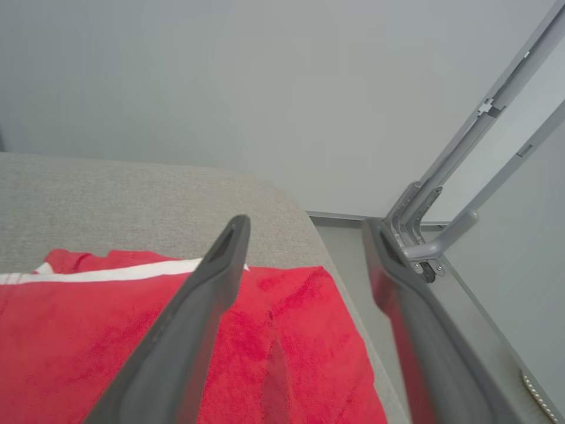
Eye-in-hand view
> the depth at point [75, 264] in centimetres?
around 19.0 centimeters
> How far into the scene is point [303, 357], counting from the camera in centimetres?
around 18.7 centimeters
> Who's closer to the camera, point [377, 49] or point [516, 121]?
point [377, 49]
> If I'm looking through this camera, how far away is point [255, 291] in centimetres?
around 20.6 centimeters
